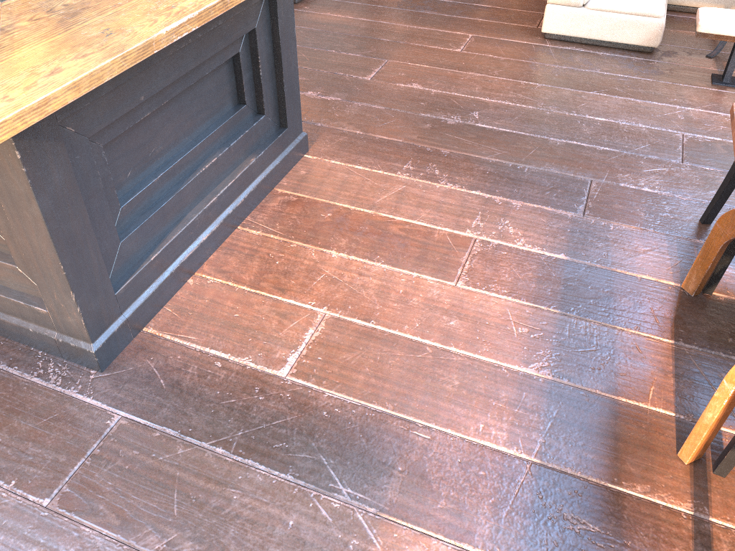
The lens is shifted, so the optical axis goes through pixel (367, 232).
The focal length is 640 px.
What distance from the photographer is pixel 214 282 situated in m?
2.46

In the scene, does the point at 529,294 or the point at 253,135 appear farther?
the point at 253,135

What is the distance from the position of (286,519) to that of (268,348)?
0.62 m

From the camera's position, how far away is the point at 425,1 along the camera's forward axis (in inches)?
200

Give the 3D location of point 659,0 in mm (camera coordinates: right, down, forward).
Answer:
(1910, -1518, 4148)

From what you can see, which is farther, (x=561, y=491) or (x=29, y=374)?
(x=29, y=374)

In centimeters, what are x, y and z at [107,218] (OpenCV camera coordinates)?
(-84, -5, 204)

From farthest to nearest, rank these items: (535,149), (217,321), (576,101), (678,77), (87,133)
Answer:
1. (678,77)
2. (576,101)
3. (535,149)
4. (217,321)
5. (87,133)

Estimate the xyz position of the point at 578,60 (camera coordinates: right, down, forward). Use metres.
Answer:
(1.38, -1.13, 4.15)

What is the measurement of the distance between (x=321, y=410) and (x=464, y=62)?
282cm

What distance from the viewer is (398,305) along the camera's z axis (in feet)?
7.74

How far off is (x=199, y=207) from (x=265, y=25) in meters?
0.83

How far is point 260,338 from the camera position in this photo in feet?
7.32

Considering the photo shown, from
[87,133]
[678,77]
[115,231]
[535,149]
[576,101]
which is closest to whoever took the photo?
[87,133]

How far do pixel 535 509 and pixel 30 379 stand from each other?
64.2 inches

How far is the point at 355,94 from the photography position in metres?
3.76

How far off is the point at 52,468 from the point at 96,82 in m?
1.10

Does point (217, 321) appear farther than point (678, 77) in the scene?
No

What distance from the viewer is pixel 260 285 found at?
8.02 feet

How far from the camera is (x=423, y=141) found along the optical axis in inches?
131

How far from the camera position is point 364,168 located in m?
3.11

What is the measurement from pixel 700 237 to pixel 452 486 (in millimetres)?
1623

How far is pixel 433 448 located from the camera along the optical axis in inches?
74.2
